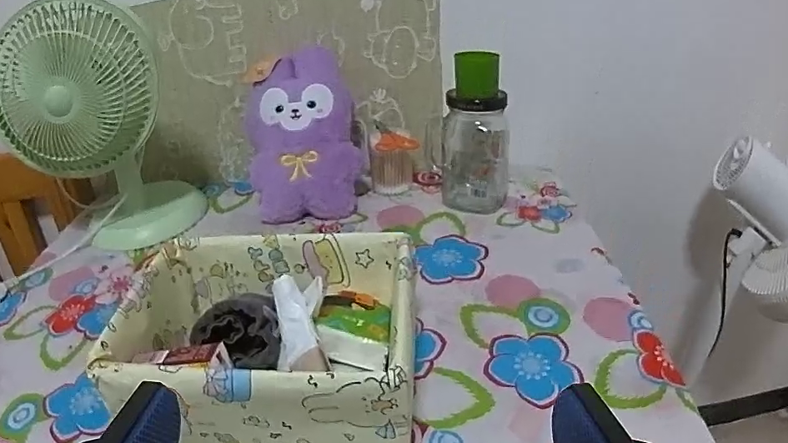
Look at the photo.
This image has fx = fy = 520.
<question>To avoid crossing, the arm entering from the image's left edge should take which object, the purple plush toy or the green desk fan?</question>
<answer>the green desk fan</answer>
<question>To guide a person at the camera from the purple plush toy to the green desk fan, do I say go left or right?</question>
<answer>left</answer>
<question>If this image were a map with north pointing down, which of the purple plush toy or the green desk fan would lie further north?</question>
<answer>the purple plush toy</answer>
